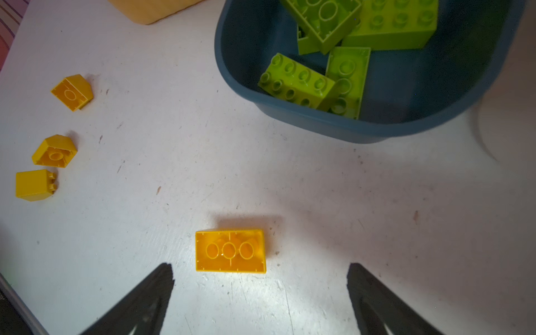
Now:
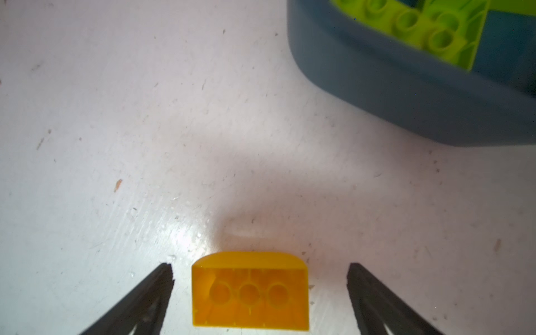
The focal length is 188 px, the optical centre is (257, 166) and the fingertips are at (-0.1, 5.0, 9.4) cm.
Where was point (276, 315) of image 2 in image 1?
[245, 263]
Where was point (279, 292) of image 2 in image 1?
[246, 248]
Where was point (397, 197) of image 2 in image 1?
[333, 184]
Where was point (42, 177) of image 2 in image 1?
[119, 189]
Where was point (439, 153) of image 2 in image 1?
[361, 150]
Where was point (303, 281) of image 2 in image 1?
[262, 240]
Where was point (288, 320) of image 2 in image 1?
[252, 266]
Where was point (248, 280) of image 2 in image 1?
[228, 241]
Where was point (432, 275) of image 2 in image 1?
[366, 241]
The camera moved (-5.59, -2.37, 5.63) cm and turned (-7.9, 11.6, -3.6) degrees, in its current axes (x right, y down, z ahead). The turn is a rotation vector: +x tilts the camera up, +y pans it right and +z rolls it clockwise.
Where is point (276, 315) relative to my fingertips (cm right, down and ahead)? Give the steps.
Match in image 1: (245, 263)
Lens distortion: small
Corrected for the turn = (245, 263) rotated by (7.9, -11.6, 3.6) degrees = (202, 233)
Parallax in y = 233 - 315 = -82 px
Pixels from centre = 233 - 166 = 67 px
Depth = (focal length × move down - pixels from centre × move ahead) / parallax = (188 × (-2.37) - 67 × 5.63) / (-82) = (-445.56 - 377.21) / (-82) = -822.77 / (-82) = 10.0 cm
Right of the camera ≈ 1.0 cm
Down from the camera ≈ 7.4 cm
Offset = (right, down, depth) - fingertips = (1.0, 7.4, 10.0) - (-0.1, 5.0, 9.4) = (1.1, 2.4, 0.6) cm
Between the fingers? no
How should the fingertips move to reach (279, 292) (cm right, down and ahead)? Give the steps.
Match in image 1: (246, 248)
Lens distortion: small
Corrected for the turn = (246, 248) rotated by (7.9, -11.6, 3.6) degrees = (204, 219)
Parallax in x = 204 - 279 = -75 px
Pixels from centre = 204 - 257 = -53 px
Depth = (focal length × move right - pixels from centre × move ahead) / parallax = (188 × (-5.59) - (-53) × 5.63) / (-75) = (-1050.92 - (-298.39)) / (-75) = -752.53 / (-75) = 10.0 cm
Right of the camera ≈ 1.2 cm
Down from the camera ≈ 6.3 cm
Offset = (right, down, depth) - fingertips = (1.2, 6.3, 10.0) - (-0.1, 5.0, 9.4) = (1.3, 1.3, 0.6) cm
Between the fingers? maybe
